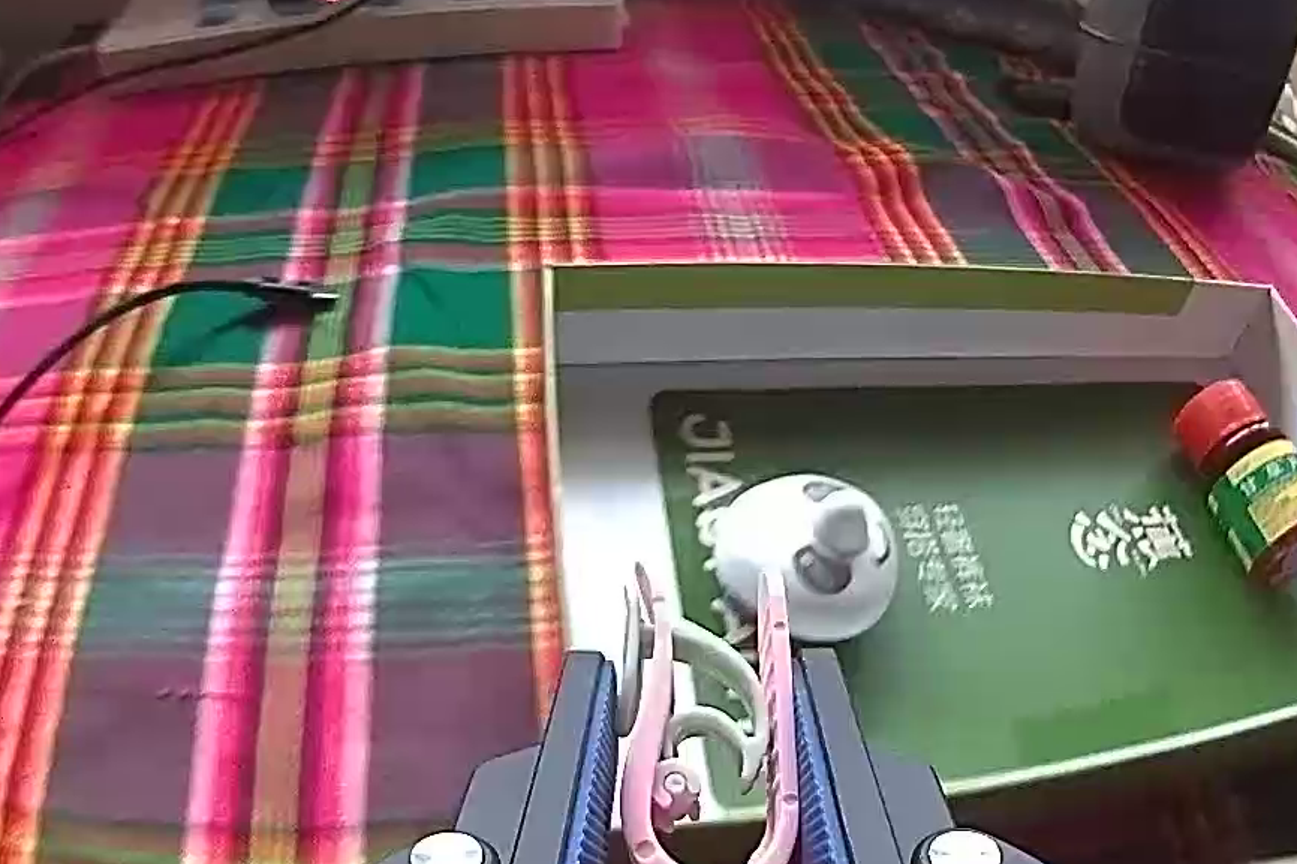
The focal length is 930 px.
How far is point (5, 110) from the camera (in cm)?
34.7
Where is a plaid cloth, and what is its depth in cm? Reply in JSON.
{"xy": [223, 616], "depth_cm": 19.1}
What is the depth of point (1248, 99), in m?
0.37
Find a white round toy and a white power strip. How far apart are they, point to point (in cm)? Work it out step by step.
White round toy: pixel (806, 529), depth ~ 19.7 cm
White power strip: pixel (556, 0), depth ~ 39.0 cm
Difference in the image plane ~ 24.0 cm
Depth difference = 39.0 - 19.7 = 19.3 cm
Distance = sqrt(difference in the image plane**2 + depth difference**2) = sqrt(24.0**2 + 19.3**2) = 30.8 cm
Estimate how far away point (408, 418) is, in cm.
23.6
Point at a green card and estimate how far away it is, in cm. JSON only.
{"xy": [1071, 616], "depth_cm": 21.5}
